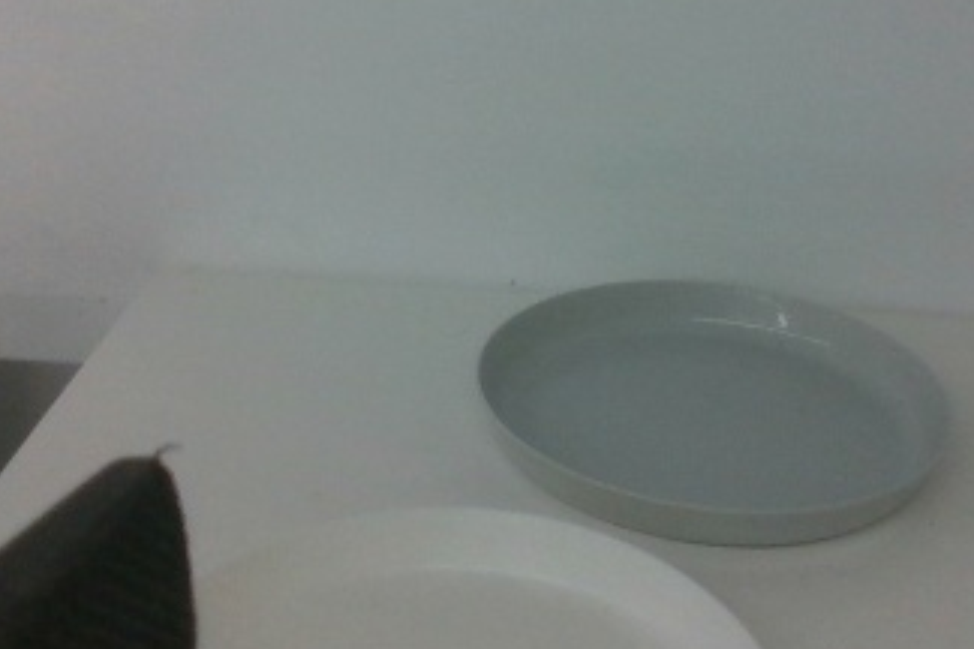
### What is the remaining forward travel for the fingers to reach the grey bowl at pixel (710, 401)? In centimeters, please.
38.6 centimeters.

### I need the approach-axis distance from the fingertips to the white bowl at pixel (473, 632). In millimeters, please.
237 millimeters.

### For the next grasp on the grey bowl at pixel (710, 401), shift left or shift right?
Right.

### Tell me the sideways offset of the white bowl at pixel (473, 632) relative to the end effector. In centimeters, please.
3.1 centimeters left.

